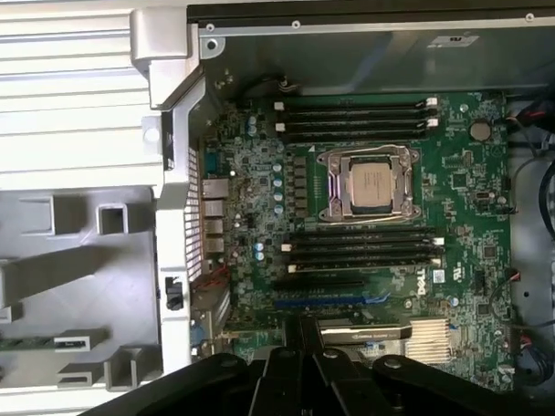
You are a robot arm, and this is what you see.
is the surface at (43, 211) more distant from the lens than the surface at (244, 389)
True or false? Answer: True
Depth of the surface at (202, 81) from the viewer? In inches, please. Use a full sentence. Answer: The image puts the surface at (202, 81) at a depth of 8.9 inches.
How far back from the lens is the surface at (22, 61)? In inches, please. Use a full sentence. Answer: Measured from the camera, the surface at (22, 61) is 15.0 inches away.
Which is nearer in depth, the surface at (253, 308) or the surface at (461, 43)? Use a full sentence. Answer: Weighing the surface at (253, 308) against the surface at (461, 43) for camera distance, the nearer is the surface at (461, 43).
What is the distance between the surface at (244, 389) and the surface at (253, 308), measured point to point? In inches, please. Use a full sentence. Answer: The surface at (244, 389) and the surface at (253, 308) are 10.0 inches apart.
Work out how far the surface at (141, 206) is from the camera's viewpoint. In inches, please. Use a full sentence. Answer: Along the camera's viewing axis, the surface at (141, 206) is 14.3 inches out.
